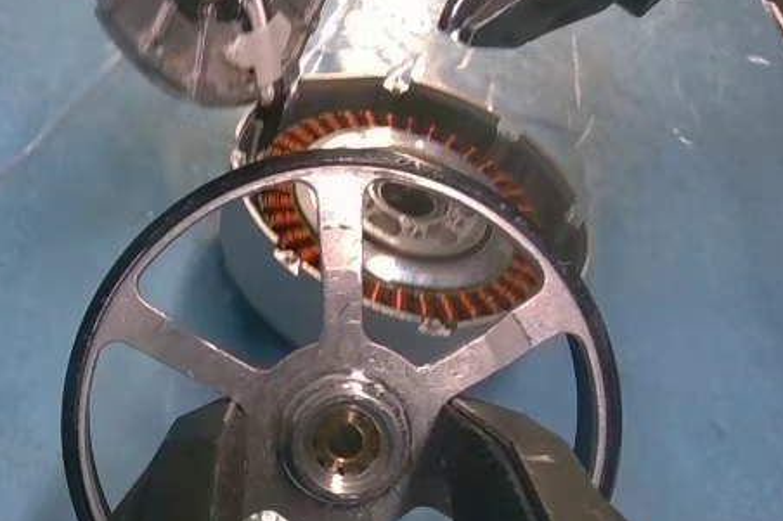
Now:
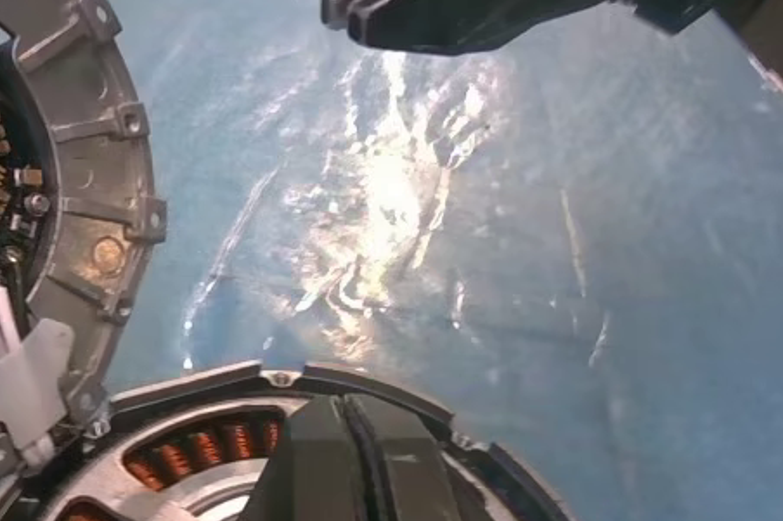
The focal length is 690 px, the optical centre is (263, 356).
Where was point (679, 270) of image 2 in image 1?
[649, 103]
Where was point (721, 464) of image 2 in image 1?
[651, 218]
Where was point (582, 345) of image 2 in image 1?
[573, 134]
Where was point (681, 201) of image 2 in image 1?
[661, 56]
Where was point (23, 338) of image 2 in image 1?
[268, 21]
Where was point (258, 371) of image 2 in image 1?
[383, 81]
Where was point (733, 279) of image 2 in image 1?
[687, 114]
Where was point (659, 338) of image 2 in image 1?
[625, 142]
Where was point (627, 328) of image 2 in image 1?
[604, 132]
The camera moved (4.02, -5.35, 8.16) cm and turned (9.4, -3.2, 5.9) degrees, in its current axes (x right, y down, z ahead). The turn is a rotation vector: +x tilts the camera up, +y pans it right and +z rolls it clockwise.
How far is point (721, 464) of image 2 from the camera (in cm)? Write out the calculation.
Match in image 1: (651, 218)
Lens distortion: small
With the camera's turn undone = (651, 218) rotated by (-9.4, 3.2, -5.9) degrees = (682, 289)
Disparity in y = 289 - 464 = -175 px
Pixels from centre = 289 - 356 = -67 px
Depth = (focal length × move down - pixels from centre × move ahead) / disparity = (690 × (-5.35) - (-67) × 8.16) / (-175) = (-3691.5 - (-546.72)) / (-175) = -3144.78 / (-175) = 18.0 cm
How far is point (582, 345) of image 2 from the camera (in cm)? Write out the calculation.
Match in image 1: (573, 134)
Lens distortion: small
With the camera's turn undone = (573, 134) rotated by (-9.4, 3.2, -5.9) degrees = (588, 218)
Disparity in y = 218 - 345 = -127 px
Pixels from centre = 218 - 356 = -138 px
Depth = (focal length × move down - pixels from centre × move ahead) / disparity = (690 × (-5.35) - (-138) × 8.16) / (-127) = (-3691.5 - (-1126.08)) / (-127) = -2565.42 / (-127) = 20.2 cm
